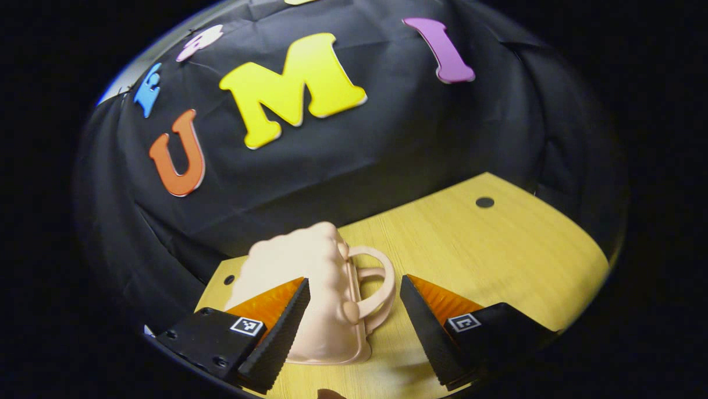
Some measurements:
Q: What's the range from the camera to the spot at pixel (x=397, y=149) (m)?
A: 0.433
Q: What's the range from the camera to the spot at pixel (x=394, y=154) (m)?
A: 0.437
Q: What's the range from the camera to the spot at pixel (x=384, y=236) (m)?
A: 0.425
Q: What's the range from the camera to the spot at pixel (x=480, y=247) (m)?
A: 0.280
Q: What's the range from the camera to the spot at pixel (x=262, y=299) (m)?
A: 0.098
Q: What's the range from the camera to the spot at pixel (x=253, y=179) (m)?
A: 0.444
